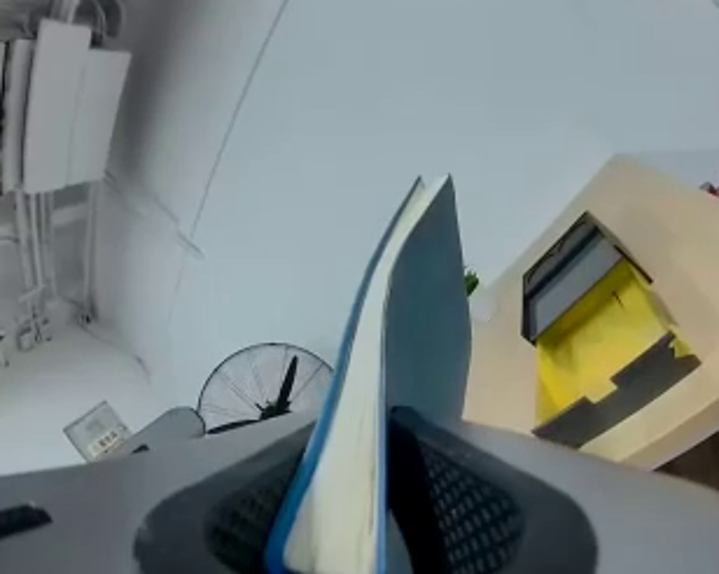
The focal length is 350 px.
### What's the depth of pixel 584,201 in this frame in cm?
The camera is 90.2 centimeters from pixel 584,201.

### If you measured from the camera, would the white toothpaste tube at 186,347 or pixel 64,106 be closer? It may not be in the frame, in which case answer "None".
None

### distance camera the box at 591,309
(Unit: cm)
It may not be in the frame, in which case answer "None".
The depth is 50.1 centimeters.

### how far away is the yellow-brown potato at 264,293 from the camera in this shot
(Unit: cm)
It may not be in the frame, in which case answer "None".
None

